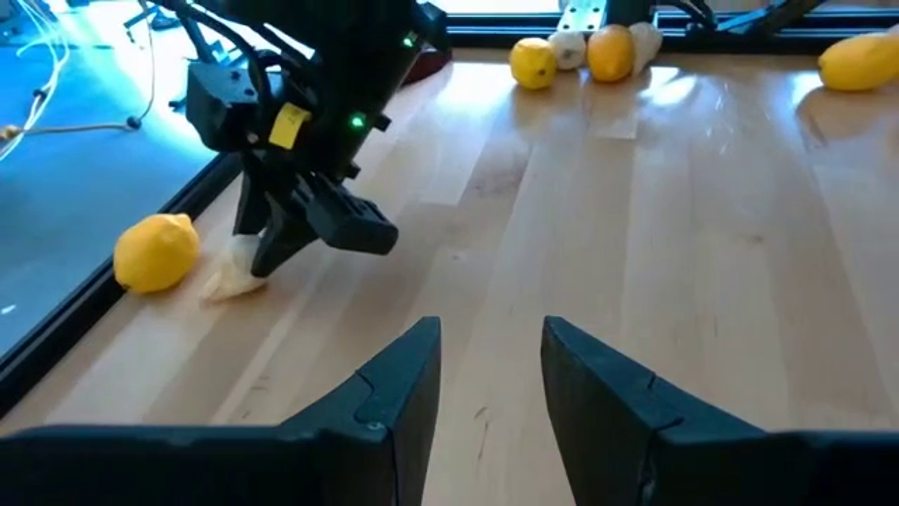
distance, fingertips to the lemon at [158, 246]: 335 millimeters
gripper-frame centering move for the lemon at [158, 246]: 237 millimeters left and 55 millimeters down
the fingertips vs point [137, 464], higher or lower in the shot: higher
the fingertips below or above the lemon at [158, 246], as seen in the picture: below
